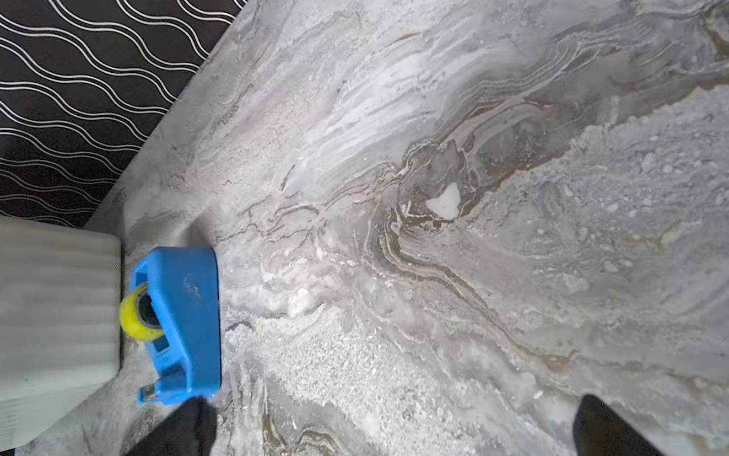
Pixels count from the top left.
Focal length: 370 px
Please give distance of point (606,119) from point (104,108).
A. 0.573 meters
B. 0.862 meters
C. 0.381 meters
A. 0.573 meters
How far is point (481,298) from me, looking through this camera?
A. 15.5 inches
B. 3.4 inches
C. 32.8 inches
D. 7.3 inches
D. 7.3 inches
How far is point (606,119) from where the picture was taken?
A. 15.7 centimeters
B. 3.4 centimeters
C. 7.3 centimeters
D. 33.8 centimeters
A. 15.7 centimeters
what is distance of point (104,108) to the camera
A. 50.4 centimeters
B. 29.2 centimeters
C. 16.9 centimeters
A. 50.4 centimeters
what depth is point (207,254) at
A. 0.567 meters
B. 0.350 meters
B. 0.350 meters
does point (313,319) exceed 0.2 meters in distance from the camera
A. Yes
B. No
A. Yes
